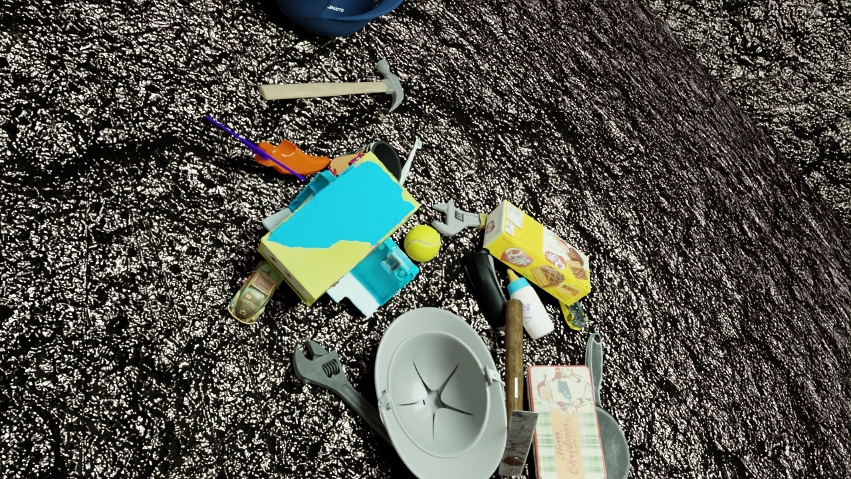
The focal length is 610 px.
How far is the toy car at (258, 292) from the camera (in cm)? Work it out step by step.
Opposite edges: (274, 268), (236, 320)
True size across the line of sight ≈ 9.3 cm
Size in the image = √((274 − 236)² + (320 − 268)²) = 64 px
Depth = focal length × true size / size in the image = 610 × 9.3 / 64 = 88.6 cm
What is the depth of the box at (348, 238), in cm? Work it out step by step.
Opposite edges: (282, 276), (395, 178)
True size across the line of sight ≈ 22.4 cm
Size in the image = √((395 − 282)² + (276 − 178)²) = 150 px
Depth = focal length × true size / size in the image = 610 × 22.4 / 150 = 91.1 cm
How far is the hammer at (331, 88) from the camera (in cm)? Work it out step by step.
Opposite edges: (259, 86), (402, 100)
True size across the line of sight ≈ 28.4 cm
Size in the image = √((402 − 259)² + (100 − 86)²) = 144 px
Depth = focal length × true size / size in the image = 610 × 28.4 / 144 = 120.3 cm
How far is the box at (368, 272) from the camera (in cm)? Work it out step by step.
Opposite edges: (296, 197), (388, 300)
True size across the line of sight ≈ 21.8 cm
Size in the image = √((388 − 296)² + (300 − 197)²) = 138 px
Depth = focal length × true size / size in the image = 610 × 21.8 / 138 = 96.4 cm
